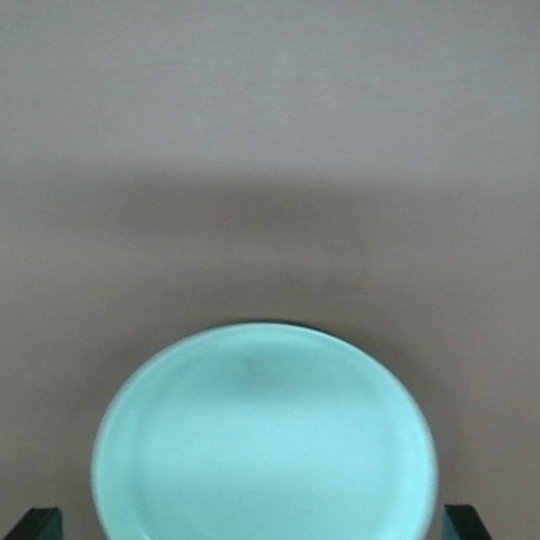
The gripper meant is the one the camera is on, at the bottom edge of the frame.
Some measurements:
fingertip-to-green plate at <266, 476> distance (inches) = 8.1
